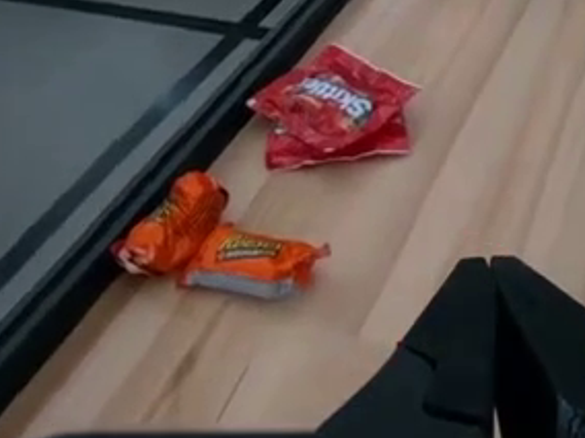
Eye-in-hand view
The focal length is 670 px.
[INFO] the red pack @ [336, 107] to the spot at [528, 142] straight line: 11.1 centimeters
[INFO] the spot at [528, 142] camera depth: 35.6 centimeters
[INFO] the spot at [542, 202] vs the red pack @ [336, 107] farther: The red pack @ [336, 107]
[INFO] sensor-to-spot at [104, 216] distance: 36.4 centimeters
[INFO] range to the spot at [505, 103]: 38.1 centimeters
